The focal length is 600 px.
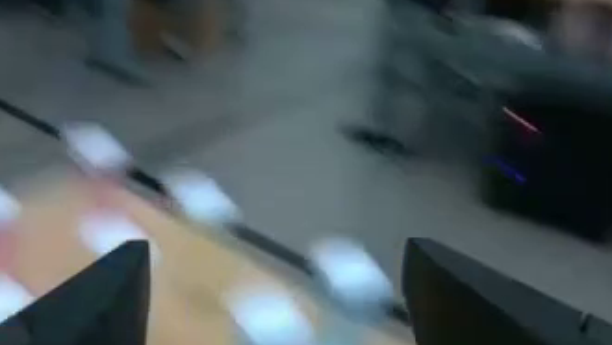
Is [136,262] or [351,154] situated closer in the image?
[136,262]

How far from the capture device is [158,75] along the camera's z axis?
3.13 m

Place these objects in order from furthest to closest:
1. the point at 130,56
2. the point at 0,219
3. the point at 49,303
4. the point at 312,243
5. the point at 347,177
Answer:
the point at 130,56 > the point at 347,177 > the point at 312,243 > the point at 0,219 > the point at 49,303

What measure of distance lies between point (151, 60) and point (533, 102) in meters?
2.02

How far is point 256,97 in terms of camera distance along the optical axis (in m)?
3.02

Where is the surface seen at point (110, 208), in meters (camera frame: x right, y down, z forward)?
(-0.121, 0.022, 0.357)

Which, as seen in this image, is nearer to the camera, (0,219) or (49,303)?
(49,303)

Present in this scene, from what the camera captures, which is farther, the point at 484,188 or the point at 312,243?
the point at 484,188

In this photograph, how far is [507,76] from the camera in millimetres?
2230

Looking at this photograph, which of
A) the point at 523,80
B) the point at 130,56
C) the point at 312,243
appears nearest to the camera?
the point at 312,243

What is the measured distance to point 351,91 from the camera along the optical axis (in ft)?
10.49

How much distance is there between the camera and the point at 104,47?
322.1 centimetres

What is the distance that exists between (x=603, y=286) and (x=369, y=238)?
0.72 m

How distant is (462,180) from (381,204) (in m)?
0.44

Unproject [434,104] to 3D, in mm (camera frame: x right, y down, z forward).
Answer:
(547, -297, 2724)

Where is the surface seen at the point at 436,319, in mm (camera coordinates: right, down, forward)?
(19, 23, 96)

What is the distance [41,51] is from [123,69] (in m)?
0.54

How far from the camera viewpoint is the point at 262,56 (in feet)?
11.63

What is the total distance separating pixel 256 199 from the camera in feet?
7.20

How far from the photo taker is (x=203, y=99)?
9.596 feet

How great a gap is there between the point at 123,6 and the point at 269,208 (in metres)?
1.67

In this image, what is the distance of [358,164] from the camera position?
8.246 ft

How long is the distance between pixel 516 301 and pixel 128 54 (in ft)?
11.24
